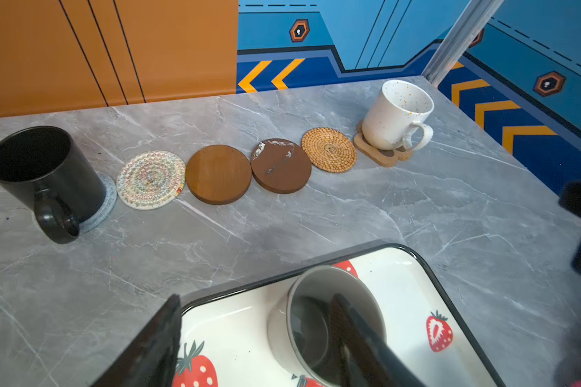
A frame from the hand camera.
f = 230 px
Measure the sideways offset of the white woven coaster seen at (151, 180) from the jaws.
About 16.2 cm left, I think.
Measure the sideways offset of the paw-shaped coaster seen at (378, 154) from the jaws.
About 24.2 cm right, I think.
Measure the sideways offset of the grey coaster seen at (109, 196) from the jaws.
About 21.5 cm left, I think.
Measure the sideways offset of the speckled cup from the jaws.
About 24.2 cm right, I think.
